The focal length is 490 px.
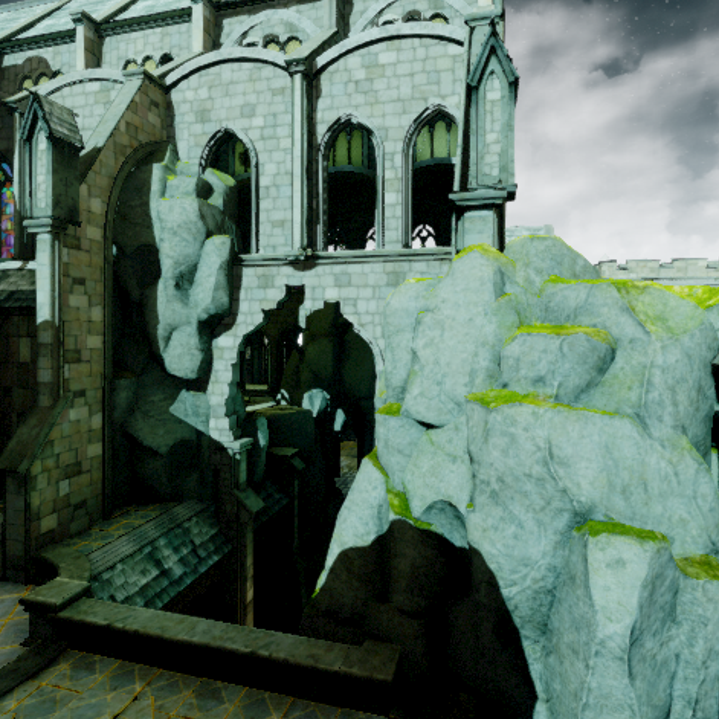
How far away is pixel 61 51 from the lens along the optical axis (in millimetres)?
22588

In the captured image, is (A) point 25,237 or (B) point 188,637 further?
(A) point 25,237

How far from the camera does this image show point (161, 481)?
664 inches

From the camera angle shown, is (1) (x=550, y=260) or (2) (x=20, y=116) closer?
(1) (x=550, y=260)

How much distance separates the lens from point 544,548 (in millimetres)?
7533

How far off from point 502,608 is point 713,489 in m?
3.71

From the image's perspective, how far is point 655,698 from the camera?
6705 millimetres

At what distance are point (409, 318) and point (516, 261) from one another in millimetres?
2462

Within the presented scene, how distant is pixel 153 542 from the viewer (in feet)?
49.4

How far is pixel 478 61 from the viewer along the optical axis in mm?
9853

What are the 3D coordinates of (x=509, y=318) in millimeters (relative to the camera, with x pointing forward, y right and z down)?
(9089, 2820, -807)

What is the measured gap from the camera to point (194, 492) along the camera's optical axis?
692 inches

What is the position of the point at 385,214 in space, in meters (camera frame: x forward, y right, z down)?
(15.61, 0.86, -4.77)

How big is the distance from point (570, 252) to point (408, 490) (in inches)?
228

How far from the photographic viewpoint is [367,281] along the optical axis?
1567cm

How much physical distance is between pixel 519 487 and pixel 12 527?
518 inches

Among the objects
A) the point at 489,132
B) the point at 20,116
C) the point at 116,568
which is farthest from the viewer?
the point at 20,116

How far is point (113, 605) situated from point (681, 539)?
11.0 meters

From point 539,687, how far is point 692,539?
3.41m

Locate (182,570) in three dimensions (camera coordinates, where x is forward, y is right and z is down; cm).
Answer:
(1528, -533, 629)

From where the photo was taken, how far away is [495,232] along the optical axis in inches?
396

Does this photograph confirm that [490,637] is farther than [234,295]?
No

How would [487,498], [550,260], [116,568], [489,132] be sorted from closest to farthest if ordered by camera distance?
[487,498] → [550,260] → [489,132] → [116,568]
